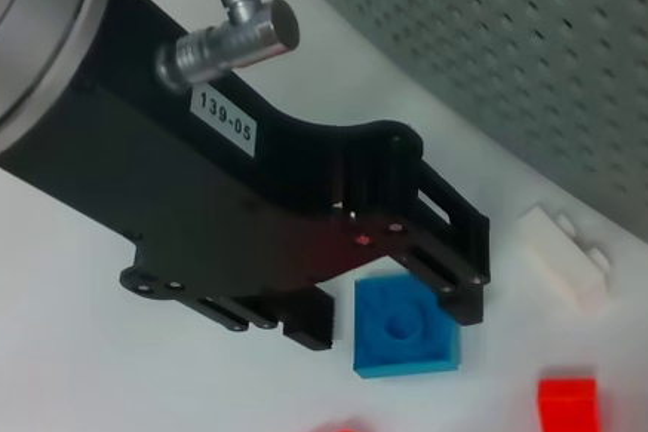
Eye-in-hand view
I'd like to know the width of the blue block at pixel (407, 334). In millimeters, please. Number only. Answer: 32
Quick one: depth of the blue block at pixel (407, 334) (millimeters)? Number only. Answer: 282
